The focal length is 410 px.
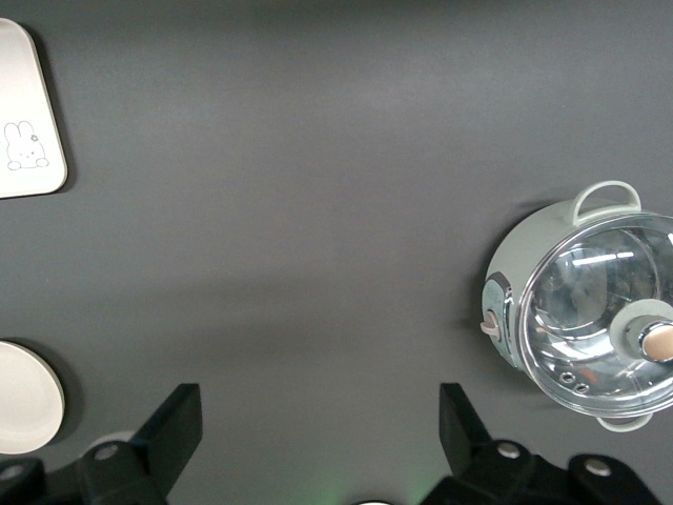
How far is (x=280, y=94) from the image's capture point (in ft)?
1.75

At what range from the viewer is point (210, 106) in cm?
54.0

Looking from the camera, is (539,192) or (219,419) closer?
(539,192)

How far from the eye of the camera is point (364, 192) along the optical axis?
1.834ft

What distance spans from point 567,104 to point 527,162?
8.6cm

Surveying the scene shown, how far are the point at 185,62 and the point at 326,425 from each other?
1.863ft

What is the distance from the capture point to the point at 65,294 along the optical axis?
0.61m

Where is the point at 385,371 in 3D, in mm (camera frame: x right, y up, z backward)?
(71, -180, -623)

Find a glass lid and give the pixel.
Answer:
(594, 309)

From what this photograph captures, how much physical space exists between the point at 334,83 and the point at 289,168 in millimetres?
125

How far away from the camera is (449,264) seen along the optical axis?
0.58 m

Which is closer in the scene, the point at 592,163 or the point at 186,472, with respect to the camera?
the point at 592,163

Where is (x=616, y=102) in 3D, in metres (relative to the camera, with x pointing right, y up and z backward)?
(0.357, 0.195, -0.519)

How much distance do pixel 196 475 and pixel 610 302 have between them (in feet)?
2.29

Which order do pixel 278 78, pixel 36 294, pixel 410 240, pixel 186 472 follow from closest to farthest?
pixel 278 78 < pixel 410 240 < pixel 36 294 < pixel 186 472

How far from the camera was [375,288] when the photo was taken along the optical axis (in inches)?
23.29

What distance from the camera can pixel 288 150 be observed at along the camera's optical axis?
1.803ft

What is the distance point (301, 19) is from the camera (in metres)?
0.51
